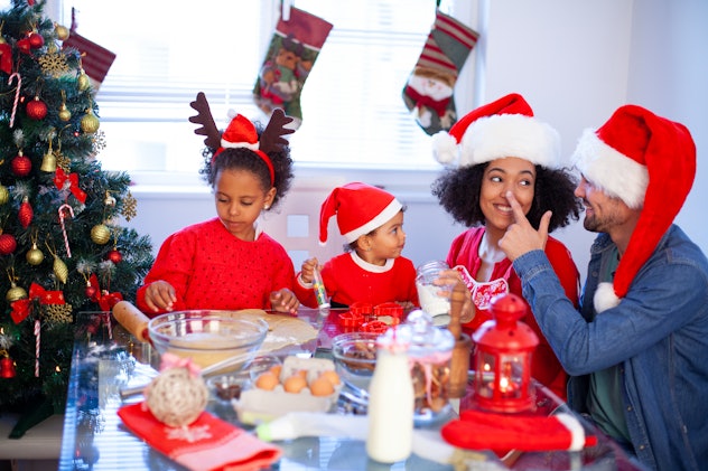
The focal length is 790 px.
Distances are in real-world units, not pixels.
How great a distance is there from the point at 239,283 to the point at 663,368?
1199mm

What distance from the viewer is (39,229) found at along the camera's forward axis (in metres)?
2.29

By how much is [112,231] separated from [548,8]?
1.91 metres

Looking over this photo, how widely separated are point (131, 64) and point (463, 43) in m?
1.36

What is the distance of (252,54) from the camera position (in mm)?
3264

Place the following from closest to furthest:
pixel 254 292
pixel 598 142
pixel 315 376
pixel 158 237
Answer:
pixel 315 376, pixel 598 142, pixel 254 292, pixel 158 237

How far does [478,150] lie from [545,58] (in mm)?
994

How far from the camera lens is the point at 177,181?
3.29 meters

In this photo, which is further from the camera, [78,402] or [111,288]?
[111,288]

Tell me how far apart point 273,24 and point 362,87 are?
1.48 ft

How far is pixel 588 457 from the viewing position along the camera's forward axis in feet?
4.16

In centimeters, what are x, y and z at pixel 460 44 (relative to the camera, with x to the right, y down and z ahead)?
(44, -80, 328)

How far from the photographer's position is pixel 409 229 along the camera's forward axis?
10.8ft

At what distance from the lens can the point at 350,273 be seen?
96.0 inches

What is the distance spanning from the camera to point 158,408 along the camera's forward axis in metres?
1.28

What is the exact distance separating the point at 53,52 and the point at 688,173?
1.76 m

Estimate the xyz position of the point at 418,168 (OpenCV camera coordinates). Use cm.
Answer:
(28, -29, 339)

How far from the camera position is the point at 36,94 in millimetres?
2252

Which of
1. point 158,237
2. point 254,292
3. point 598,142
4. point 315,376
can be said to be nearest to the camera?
point 315,376

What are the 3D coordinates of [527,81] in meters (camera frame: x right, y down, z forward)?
(0.70, -0.62, 3.18)

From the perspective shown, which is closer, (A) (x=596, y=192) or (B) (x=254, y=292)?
(A) (x=596, y=192)

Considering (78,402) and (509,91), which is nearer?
(78,402)

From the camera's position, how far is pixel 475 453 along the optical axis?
1.26 meters
